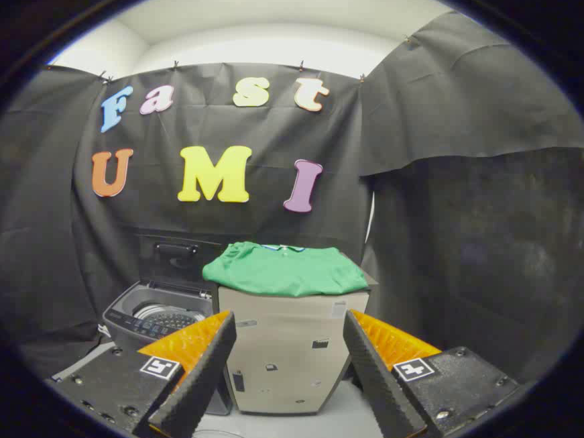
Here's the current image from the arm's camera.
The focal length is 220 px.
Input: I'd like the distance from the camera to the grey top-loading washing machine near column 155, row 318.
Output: Around 0.546 metres.
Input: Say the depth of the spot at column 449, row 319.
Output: The spot at column 449, row 319 sits about 0.479 metres away.
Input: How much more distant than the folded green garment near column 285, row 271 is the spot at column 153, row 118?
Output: Estimated 0.367 metres.
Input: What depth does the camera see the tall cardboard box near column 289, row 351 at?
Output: Approximately 0.444 metres.
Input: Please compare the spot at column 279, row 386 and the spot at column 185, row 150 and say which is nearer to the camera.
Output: The spot at column 279, row 386 is nearer.
